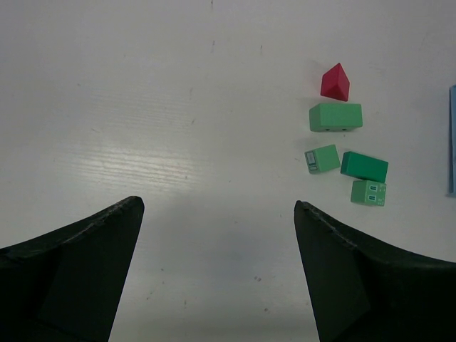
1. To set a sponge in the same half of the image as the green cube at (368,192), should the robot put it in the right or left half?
right
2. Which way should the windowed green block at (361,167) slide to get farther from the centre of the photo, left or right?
right
